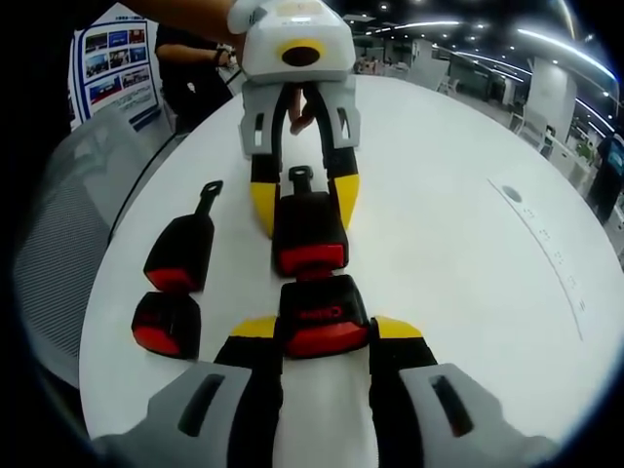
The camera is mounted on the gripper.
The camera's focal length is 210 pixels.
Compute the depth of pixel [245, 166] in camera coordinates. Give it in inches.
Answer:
10.7 in.
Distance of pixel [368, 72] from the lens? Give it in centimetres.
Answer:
407.5 cm.
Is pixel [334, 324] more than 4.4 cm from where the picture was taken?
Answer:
Yes.
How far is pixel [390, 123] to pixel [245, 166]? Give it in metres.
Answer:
0.320 m.
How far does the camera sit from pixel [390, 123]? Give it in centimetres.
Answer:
38.9 cm.
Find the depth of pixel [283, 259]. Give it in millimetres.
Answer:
131 mm.
